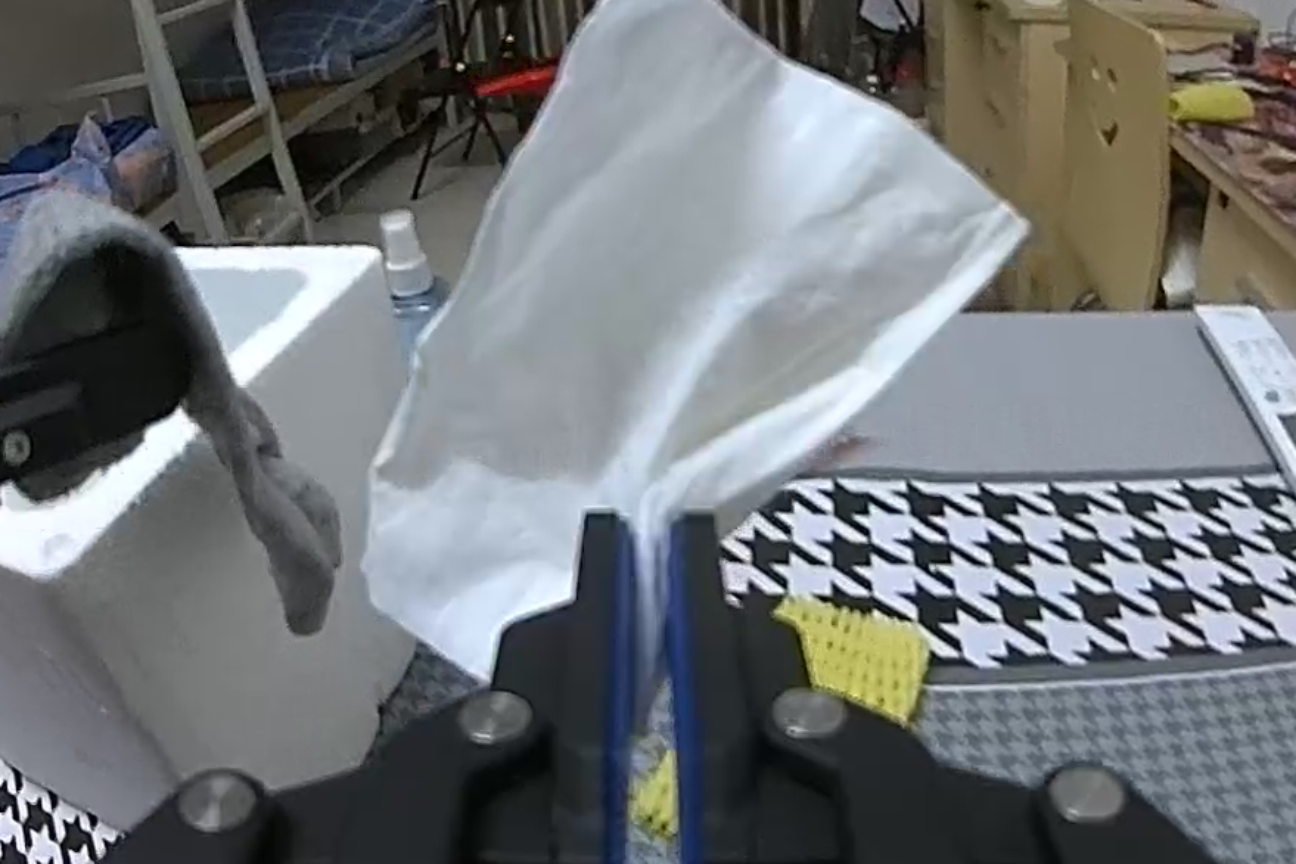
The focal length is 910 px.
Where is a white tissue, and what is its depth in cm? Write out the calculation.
Location: (704, 307)
Edge pixels: (439, 652), (838, 82)
Size in pixels = √((838 − 439)² + (652 − 82)²) = 696 px
True size ≈ 10.4 cm
Depth = focal length × true size / size in pixels = 910 × 10.4 / 696 = 13.6 cm
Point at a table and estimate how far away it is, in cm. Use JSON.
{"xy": [1087, 558], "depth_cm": 35.5}
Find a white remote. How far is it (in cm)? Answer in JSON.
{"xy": [1286, 395], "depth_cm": 40.2}
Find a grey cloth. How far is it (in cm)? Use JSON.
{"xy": [246, 425], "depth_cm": 16.8}
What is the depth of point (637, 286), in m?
0.130
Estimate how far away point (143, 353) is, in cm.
14.2
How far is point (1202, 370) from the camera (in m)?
0.465
